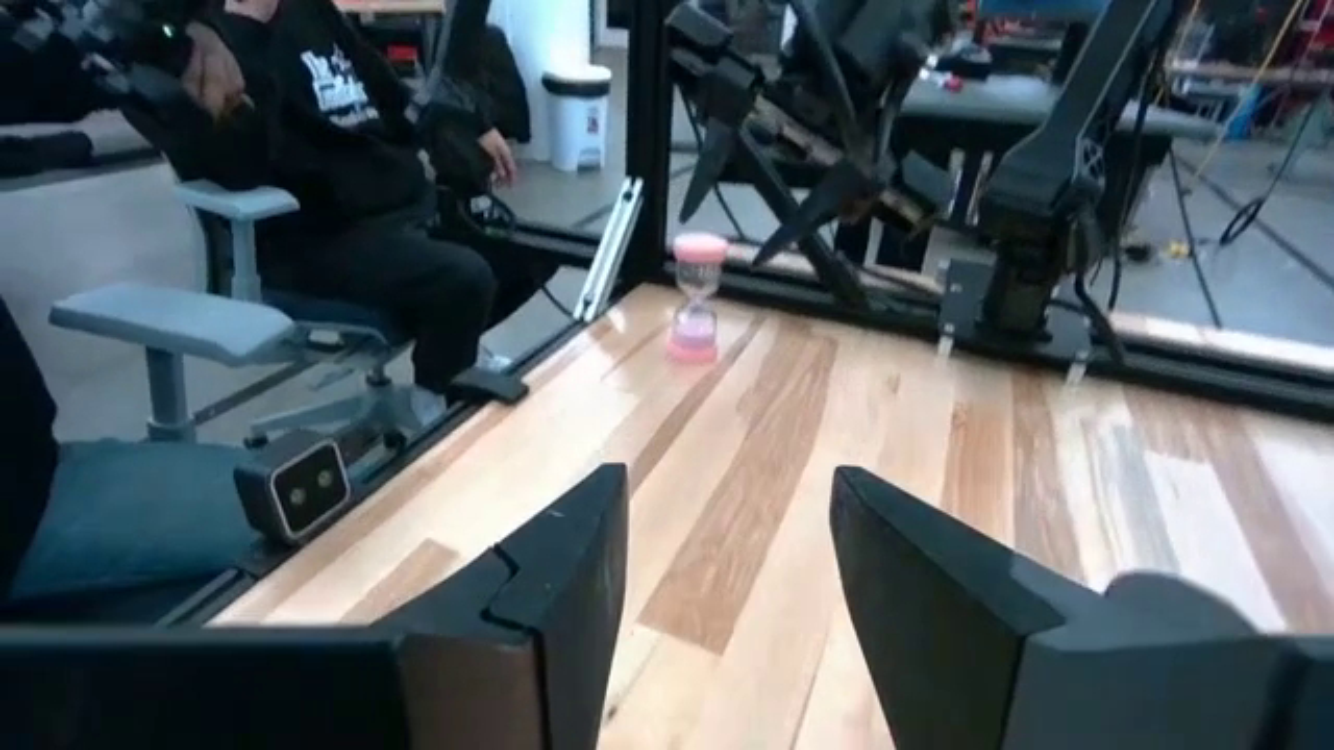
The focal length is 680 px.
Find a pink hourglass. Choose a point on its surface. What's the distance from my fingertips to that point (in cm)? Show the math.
Where the fingertips would meet: pixel (732, 492), depth: about 10.9 cm
Pink hourglass: pixel (697, 248), depth: about 53.5 cm
Forward = object depth - fingertip depth = 53.5 - 10.9 = 42.6 cm
Right of the fingertips: about 1.3 cm
Down from the fingertips: about -11.9 cm
Total distance = sqrt(forward^2 + right^2 + down^2) = sqrt(42.6^2 + 1.3^2 + (-11.9)^2) = 44.2 cm
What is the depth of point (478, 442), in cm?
46.1
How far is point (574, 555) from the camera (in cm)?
7.4
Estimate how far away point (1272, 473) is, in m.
0.473
